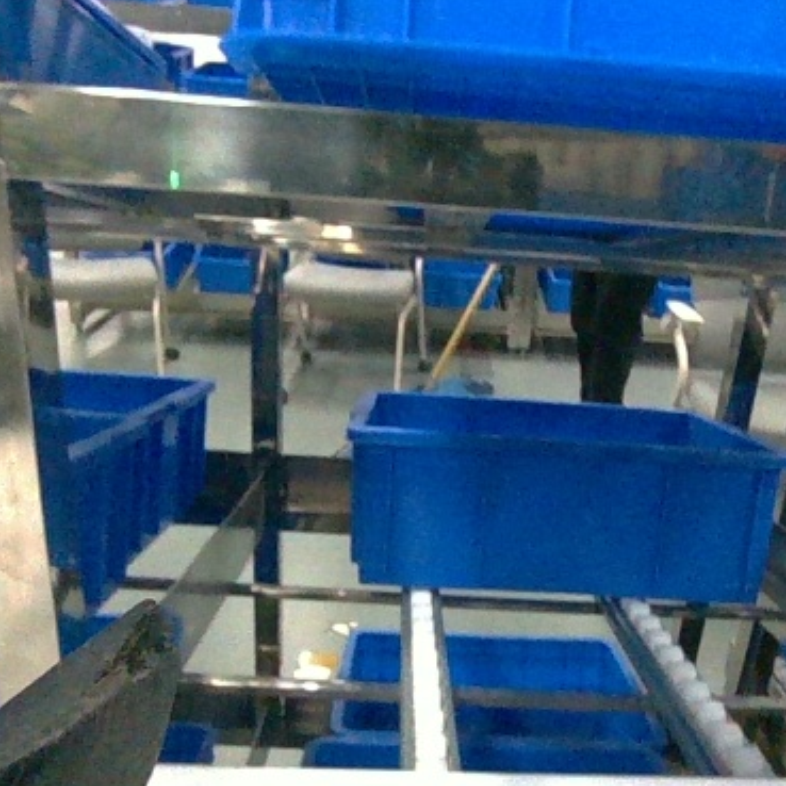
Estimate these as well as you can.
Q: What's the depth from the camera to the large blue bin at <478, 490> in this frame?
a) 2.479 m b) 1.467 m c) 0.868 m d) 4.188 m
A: c) 0.868 m
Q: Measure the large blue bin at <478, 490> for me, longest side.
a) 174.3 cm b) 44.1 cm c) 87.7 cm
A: b) 44.1 cm
